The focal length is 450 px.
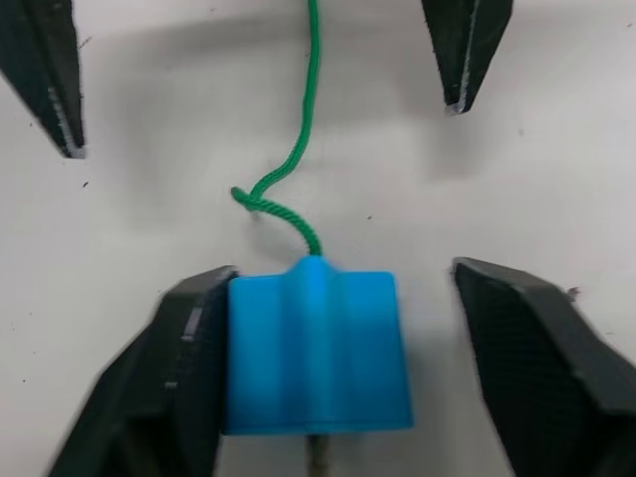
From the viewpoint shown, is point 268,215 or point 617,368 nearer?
point 617,368

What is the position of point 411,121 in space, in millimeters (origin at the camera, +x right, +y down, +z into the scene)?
(25, -31, 122)

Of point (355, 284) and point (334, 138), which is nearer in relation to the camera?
point (355, 284)

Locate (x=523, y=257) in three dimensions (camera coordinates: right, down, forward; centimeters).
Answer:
(4.8, 0.5, 10.6)

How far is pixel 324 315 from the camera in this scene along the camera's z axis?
7.8 centimetres

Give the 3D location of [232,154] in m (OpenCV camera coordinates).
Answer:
(-0.023, -0.022, 0.119)

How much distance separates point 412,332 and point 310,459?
0.110 feet

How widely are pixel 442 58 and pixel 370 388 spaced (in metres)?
0.07

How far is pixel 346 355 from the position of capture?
3.08 inches

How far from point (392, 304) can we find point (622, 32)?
0.10 meters

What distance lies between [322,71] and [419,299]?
71 millimetres

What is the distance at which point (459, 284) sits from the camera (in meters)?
0.10

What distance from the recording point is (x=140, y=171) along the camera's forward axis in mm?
118

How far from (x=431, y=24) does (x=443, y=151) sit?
3.2 centimetres

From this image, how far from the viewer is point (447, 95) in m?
0.10

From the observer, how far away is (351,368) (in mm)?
78

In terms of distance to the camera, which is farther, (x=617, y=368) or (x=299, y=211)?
(x=299, y=211)

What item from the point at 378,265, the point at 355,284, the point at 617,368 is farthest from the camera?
the point at 378,265

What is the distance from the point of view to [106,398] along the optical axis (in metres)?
0.06

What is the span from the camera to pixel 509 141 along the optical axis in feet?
0.39

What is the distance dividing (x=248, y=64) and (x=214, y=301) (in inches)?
3.12

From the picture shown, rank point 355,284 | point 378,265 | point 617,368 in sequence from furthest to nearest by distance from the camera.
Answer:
point 378,265 → point 355,284 → point 617,368

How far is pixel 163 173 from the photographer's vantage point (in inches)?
4.62
